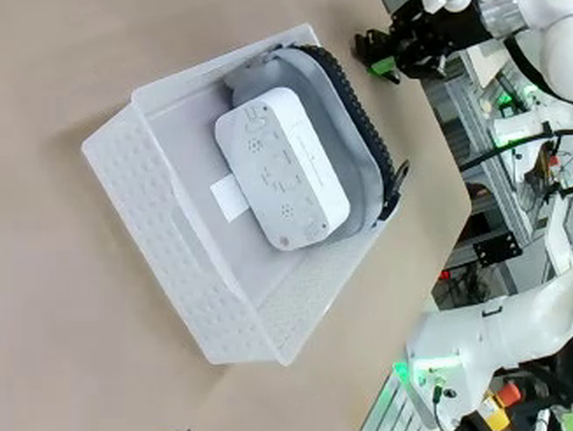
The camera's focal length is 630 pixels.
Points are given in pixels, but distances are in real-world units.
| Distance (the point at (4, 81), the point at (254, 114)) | 9 inches |
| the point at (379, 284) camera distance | 29 inches |
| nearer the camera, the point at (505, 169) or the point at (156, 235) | The point at (156, 235) |
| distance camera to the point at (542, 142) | 88 inches |
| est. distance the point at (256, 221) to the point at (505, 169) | 62 inches |
